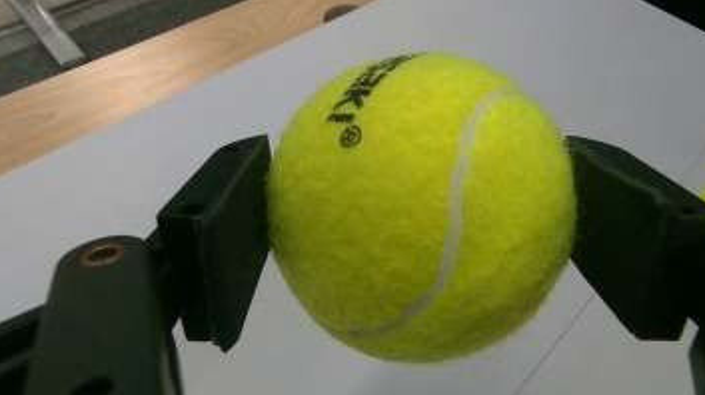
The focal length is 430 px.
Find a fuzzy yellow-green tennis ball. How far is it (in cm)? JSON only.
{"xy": [420, 194], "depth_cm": 7.8}
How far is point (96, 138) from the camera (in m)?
0.287
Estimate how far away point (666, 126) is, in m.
0.345
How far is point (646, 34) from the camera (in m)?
0.415
